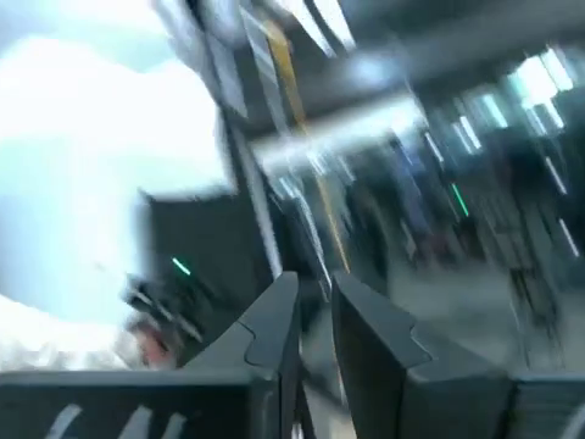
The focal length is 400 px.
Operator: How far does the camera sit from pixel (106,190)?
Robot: ~235cm.
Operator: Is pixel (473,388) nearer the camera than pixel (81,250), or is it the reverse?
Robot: Pixel (473,388).
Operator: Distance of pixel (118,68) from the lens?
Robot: ~221cm.
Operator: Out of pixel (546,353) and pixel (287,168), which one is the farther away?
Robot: Pixel (287,168).
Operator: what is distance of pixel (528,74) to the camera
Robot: ~273cm.
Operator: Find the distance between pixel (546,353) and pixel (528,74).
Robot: ~183cm.
